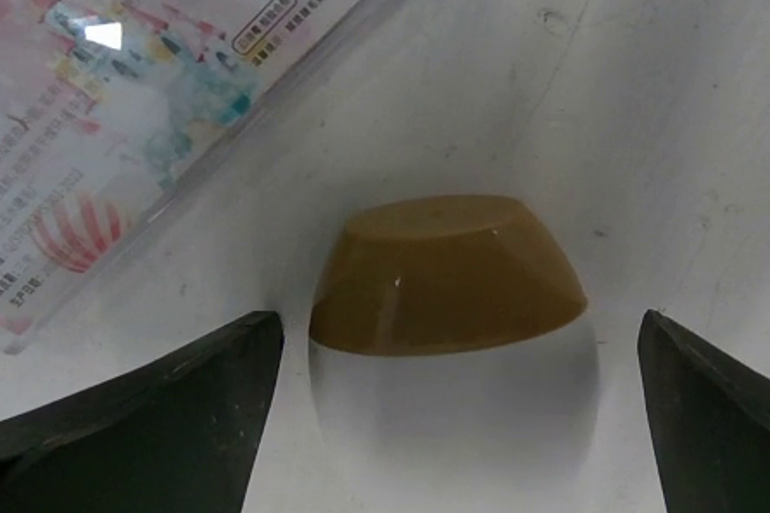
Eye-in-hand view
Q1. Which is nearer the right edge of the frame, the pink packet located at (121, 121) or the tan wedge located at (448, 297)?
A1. The tan wedge

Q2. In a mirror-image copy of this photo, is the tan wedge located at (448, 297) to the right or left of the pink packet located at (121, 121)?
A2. Left

